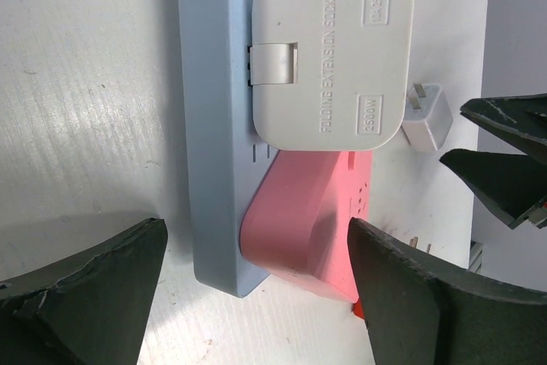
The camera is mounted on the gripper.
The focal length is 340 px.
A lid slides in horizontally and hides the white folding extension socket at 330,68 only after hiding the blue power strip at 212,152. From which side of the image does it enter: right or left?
left

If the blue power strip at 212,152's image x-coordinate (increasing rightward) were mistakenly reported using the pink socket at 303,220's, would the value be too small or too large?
too large

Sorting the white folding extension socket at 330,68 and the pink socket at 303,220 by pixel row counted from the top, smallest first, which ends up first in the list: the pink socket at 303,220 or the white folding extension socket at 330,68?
the white folding extension socket

